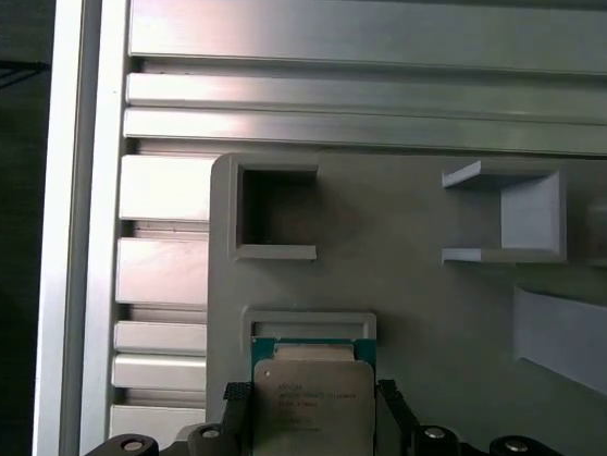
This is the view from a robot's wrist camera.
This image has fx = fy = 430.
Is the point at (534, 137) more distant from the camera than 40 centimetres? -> no
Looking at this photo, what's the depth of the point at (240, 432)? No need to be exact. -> roughly 12 centimetres
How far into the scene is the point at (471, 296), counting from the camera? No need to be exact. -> roughly 20 centimetres
